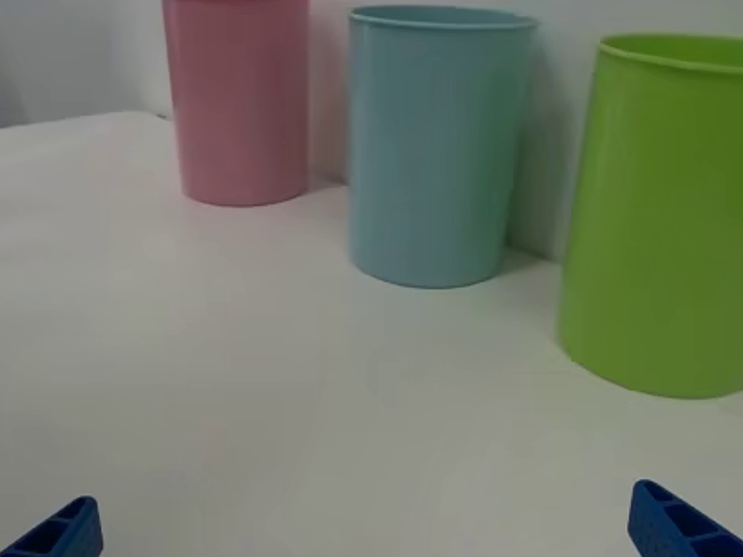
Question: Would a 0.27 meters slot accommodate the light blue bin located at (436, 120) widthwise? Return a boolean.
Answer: True

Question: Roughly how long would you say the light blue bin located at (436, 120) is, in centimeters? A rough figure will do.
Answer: 26

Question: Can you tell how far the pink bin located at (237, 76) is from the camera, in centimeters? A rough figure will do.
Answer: 73

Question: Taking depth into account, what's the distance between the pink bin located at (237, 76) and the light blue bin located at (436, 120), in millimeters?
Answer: 267

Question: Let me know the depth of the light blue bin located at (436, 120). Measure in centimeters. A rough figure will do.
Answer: 57

